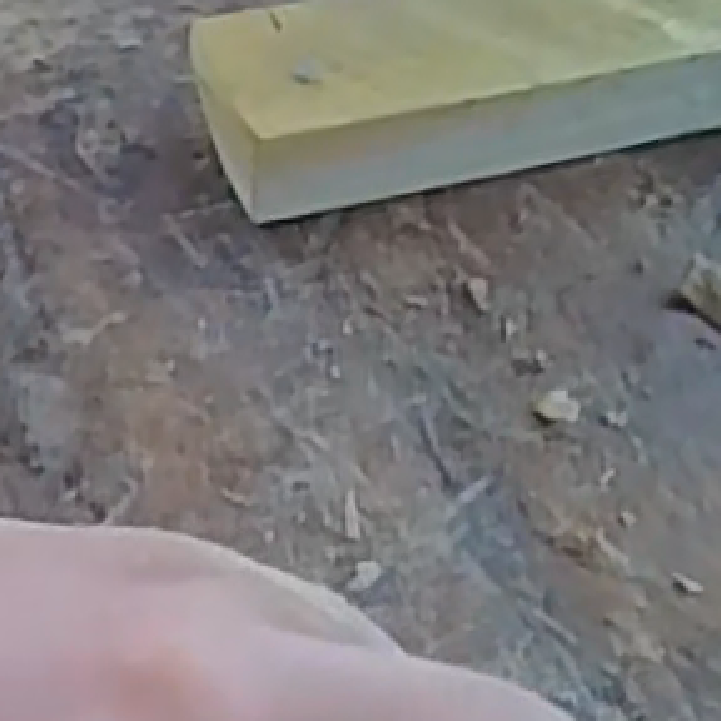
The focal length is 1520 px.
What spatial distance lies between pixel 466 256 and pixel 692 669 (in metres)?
0.093

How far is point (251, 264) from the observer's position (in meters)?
0.299

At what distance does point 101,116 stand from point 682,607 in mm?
154

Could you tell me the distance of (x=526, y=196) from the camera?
12.35 inches

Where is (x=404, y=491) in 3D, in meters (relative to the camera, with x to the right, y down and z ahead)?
(0.008, 0.024, 0.272)

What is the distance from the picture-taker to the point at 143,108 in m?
0.320

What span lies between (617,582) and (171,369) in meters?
0.089

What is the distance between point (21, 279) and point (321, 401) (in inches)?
2.52

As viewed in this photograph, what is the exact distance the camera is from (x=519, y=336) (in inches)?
11.50

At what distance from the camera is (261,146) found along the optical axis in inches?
11.32

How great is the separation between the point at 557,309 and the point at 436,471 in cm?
4.4

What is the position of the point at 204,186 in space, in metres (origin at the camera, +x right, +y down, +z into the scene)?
(-0.032, -0.035, 0.309)

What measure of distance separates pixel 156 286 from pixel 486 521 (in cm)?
7.9

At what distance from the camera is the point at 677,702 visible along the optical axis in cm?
25.2

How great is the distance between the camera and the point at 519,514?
27.1 centimetres

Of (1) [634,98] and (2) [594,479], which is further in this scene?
(1) [634,98]

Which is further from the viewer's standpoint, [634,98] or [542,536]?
[634,98]

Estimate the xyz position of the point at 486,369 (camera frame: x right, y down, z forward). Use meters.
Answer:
(0.024, 0.002, 0.288)

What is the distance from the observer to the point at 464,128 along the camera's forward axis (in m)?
0.300

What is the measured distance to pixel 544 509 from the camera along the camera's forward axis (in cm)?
27.2
